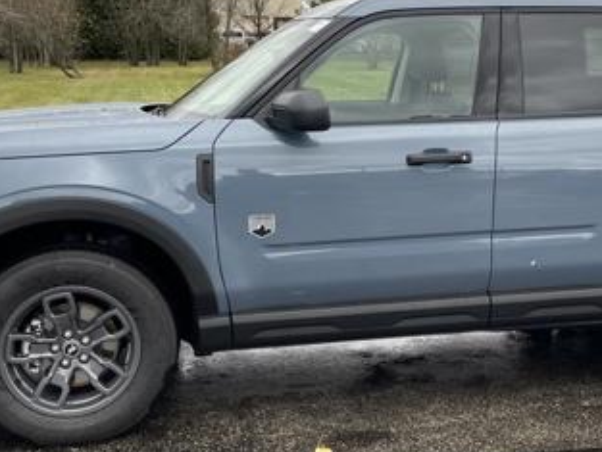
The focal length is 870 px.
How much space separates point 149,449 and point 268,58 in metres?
1.78

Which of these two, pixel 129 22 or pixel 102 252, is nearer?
pixel 102 252

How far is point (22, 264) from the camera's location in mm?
3690

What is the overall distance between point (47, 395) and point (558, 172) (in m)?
2.40

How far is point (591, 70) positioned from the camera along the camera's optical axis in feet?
12.9

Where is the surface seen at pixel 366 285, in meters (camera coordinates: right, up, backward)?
(0.29, -0.26, -3.79)

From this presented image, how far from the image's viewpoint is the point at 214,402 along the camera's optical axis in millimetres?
4229

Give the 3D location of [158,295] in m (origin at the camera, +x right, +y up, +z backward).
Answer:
(-0.59, -0.29, -3.75)

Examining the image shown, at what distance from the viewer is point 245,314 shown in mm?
3773

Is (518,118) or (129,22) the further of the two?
(129,22)

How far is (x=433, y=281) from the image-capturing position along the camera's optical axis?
3.83 meters

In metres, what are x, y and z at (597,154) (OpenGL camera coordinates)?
(1.34, 0.32, -3.81)

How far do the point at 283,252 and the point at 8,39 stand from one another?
36555 millimetres

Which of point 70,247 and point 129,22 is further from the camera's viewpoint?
point 129,22

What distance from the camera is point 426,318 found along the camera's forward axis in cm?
386

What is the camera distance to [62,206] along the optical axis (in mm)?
3579

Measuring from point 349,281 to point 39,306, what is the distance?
1.28 meters

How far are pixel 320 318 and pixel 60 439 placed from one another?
117cm

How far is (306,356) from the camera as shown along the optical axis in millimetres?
4808

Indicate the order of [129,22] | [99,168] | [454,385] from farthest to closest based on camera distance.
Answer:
[129,22] > [454,385] > [99,168]

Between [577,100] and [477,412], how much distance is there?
1506mm

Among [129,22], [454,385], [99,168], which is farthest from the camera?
[129,22]

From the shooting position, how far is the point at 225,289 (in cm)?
374
